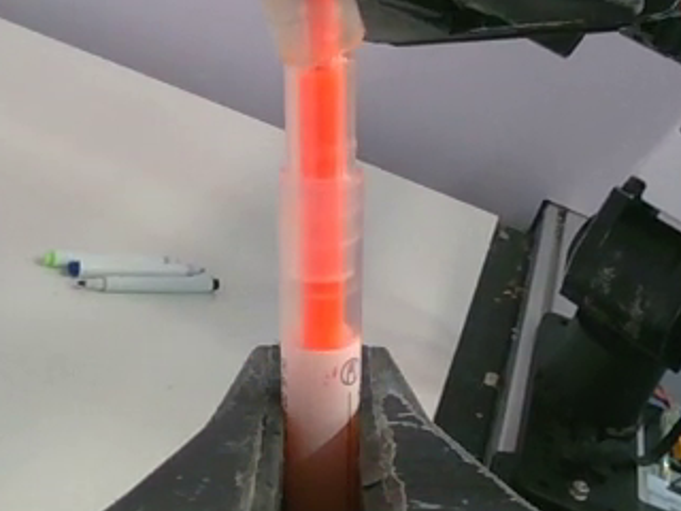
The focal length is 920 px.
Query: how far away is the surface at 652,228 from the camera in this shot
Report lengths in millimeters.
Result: roughly 487 millimeters
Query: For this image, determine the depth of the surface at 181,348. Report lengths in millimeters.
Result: roughly 524 millimeters
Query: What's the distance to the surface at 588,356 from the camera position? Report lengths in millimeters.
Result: roughly 526 millimeters
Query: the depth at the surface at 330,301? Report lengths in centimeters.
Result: roughly 10.2 centimeters
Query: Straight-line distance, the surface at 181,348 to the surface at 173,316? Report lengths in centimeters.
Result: roughly 3.0 centimeters
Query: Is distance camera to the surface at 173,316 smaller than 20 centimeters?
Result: no
